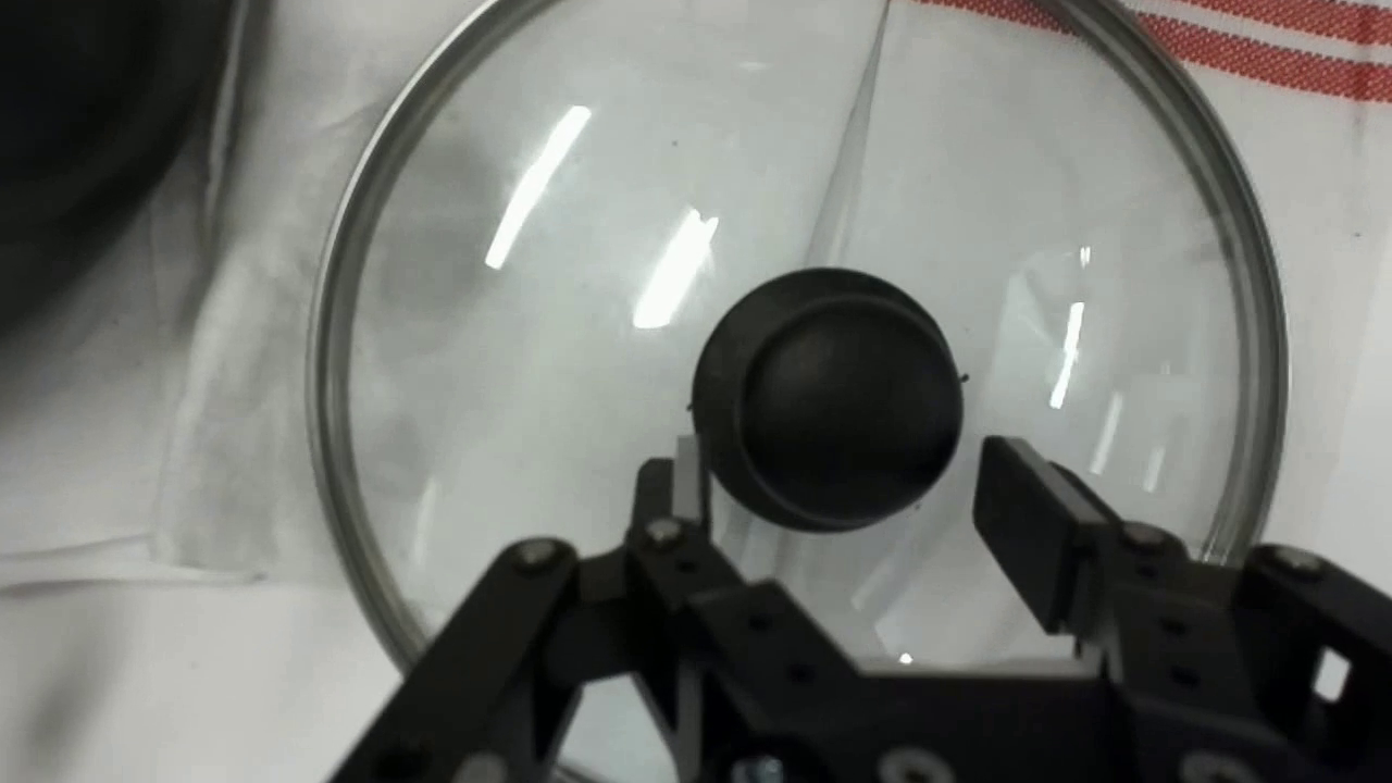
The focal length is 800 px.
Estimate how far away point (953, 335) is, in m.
0.210
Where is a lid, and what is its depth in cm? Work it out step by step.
Pixel: (949, 159)
Opposite edges: (314, 333), (1282, 333)
Size in pixels = 1282 - 314 = 968 px
True size: about 24.5 cm
Depth = focal length * true size / size in pixels = 800 * 24.5 / 968 = 20.2 cm
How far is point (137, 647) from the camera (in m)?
0.207
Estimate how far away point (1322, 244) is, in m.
0.213
